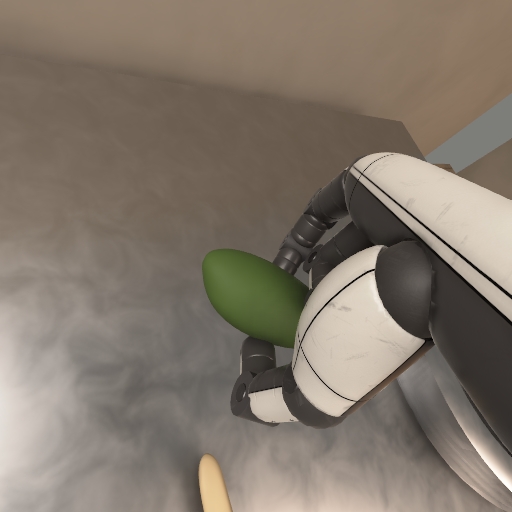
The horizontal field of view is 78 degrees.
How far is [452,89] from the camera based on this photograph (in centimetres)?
142.4

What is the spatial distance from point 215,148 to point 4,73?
1.090ft

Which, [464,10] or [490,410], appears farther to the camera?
[464,10]

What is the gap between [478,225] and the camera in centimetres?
8.4

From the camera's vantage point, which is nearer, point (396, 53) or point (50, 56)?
point (50, 56)

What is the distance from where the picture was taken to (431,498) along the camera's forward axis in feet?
1.708

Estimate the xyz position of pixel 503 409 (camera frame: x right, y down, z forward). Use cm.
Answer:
(5.5, 3.4, 7.0)

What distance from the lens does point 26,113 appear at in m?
0.454

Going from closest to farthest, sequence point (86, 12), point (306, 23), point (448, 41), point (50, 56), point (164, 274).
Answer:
point (164, 274), point (86, 12), point (50, 56), point (306, 23), point (448, 41)

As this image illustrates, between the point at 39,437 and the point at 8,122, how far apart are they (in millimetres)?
402

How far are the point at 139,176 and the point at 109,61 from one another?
1.264ft

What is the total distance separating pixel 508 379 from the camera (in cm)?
6.8

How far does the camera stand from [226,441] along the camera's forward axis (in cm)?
40.0

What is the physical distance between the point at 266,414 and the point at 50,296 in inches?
12.94

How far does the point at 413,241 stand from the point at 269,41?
0.894m

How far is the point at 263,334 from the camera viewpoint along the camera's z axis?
191mm

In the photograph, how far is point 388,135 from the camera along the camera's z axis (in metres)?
1.070

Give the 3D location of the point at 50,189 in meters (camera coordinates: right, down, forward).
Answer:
(-0.275, -0.089, 0.424)

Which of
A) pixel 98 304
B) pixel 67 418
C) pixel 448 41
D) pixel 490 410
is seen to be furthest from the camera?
pixel 448 41

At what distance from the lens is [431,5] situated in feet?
3.014

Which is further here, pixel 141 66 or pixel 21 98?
pixel 141 66

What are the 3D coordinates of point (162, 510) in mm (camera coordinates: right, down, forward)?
(-100, 271, 338)

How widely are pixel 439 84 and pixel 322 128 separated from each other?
2.784 feet
